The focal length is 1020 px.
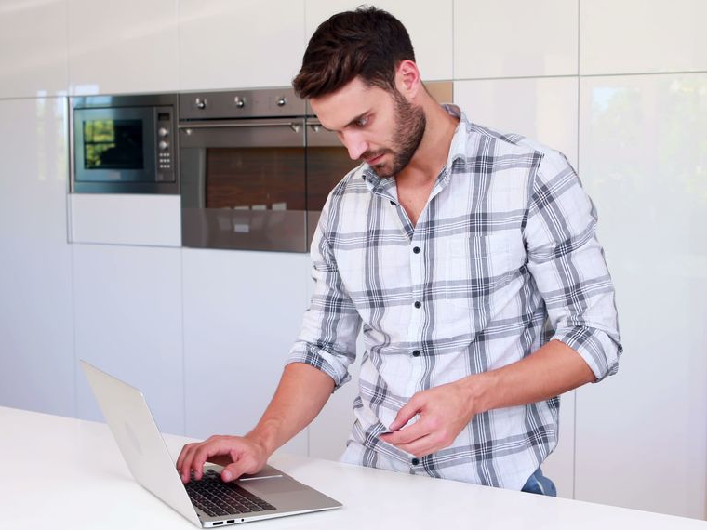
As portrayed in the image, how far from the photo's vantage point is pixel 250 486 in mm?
1593

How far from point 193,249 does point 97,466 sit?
2.12 metres

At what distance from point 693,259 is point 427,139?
4.50 feet

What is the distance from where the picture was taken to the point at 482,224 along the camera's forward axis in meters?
1.72

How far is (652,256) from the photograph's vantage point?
2.90 m

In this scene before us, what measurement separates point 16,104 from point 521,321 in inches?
124

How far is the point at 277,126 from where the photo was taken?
3595mm

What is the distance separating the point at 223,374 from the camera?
3.76m

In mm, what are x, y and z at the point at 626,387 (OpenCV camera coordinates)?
(804, 360, 2961)

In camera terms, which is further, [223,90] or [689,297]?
[223,90]

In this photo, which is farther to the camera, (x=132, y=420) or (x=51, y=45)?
(x=51, y=45)

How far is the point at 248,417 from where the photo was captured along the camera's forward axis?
3.73 meters

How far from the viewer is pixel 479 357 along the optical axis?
5.64 ft

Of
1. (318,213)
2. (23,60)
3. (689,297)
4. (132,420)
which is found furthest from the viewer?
(23,60)

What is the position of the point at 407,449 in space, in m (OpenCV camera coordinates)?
(0.08, 0.27, 1.47)

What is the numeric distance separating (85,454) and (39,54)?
2.75m

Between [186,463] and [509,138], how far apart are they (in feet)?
2.54

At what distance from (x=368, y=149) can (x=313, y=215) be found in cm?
185

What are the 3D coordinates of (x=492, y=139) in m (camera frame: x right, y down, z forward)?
(0.24, -0.22, 1.76)

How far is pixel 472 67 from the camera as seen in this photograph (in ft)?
10.3

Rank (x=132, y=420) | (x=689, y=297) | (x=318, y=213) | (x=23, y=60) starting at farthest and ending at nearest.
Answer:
(x=23, y=60) > (x=318, y=213) > (x=689, y=297) > (x=132, y=420)

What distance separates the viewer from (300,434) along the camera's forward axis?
357cm

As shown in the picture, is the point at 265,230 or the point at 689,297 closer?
the point at 689,297
